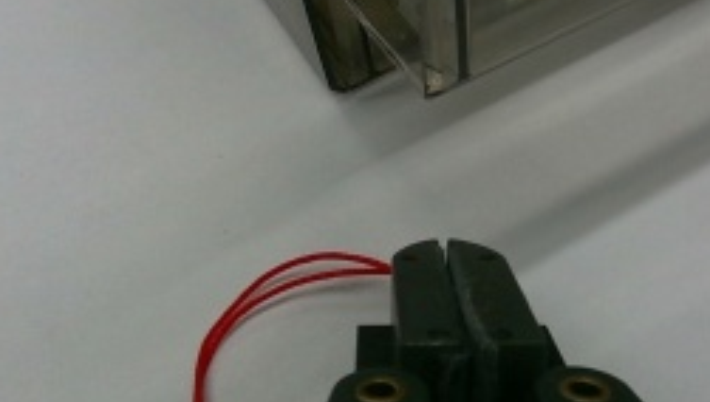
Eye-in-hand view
The surface at (309, 196) lies at roughly 5.8 inches from the camera.
The surface at (233, 352) is at a depth of 5.0 inches.
The distance of the surface at (510, 162) from the surface at (233, 352) is about 3.0 inches.
The surface at (301, 247) appears at a camera distance of 5.5 inches.
The distance between the lens and the surface at (123, 369) is 5.1 inches.
